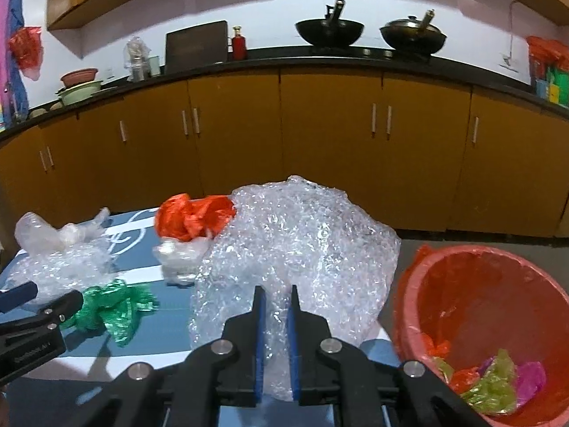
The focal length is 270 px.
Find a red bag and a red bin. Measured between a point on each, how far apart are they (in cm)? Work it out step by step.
Red bag: at (180, 218), depth ~ 30.5 cm
Red bin: at (483, 299), depth ~ 31.1 cm
Offset across the image ~ 44.5 cm
Depth offset = 31.1 - 30.5 = 0.6 cm
Total distance = sqrt(offset across the image**2 + depth offset**2) = sqrt(44.5**2 + 0.6**2) = 44.5 cm
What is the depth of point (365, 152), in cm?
97.4
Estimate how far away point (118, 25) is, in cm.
128.0
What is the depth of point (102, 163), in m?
1.243
